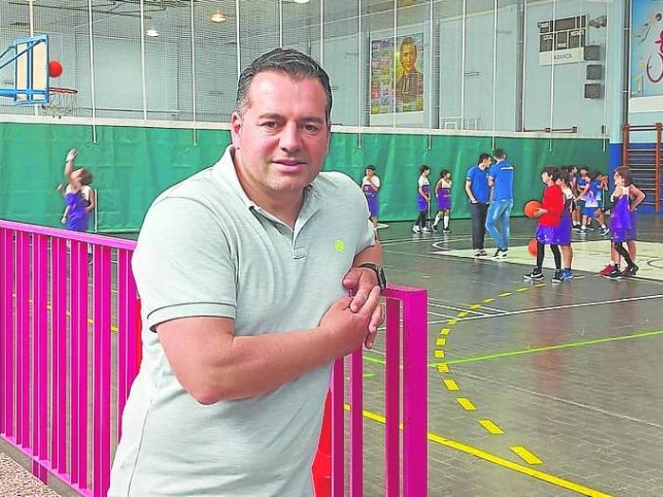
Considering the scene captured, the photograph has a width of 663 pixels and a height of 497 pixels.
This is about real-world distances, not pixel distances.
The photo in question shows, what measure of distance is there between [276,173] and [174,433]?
2.05ft

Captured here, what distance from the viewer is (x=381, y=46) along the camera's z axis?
88.7ft

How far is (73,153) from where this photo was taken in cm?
1679

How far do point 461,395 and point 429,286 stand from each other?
651cm

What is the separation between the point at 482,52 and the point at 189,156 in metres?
10.0

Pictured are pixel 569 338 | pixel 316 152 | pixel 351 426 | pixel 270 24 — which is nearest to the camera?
pixel 316 152

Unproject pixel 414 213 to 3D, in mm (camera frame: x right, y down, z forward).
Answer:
(2534, -1051, 28223)

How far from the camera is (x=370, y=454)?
587 cm

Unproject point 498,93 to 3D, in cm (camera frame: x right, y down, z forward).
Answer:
(523, -486, 2915)

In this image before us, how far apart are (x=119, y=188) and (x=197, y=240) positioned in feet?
72.2

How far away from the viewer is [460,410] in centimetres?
694

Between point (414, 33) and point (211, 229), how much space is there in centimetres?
2650

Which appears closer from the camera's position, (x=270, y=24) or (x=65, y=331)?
(x=65, y=331)

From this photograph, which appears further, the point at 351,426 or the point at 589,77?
the point at 589,77

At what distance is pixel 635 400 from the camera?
286 inches

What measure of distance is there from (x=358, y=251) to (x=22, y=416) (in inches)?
131

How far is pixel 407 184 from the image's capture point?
91.1ft

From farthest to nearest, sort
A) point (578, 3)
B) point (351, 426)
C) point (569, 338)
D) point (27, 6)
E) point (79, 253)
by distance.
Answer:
point (578, 3) > point (27, 6) > point (569, 338) > point (79, 253) > point (351, 426)

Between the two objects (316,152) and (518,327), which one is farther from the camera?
(518,327)

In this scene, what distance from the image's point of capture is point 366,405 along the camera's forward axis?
7.01 meters

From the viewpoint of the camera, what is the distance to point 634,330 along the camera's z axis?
1033 centimetres

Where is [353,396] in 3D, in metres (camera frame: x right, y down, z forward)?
(0.07, 0.46, 2.88)

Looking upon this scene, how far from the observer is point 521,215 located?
3050 centimetres
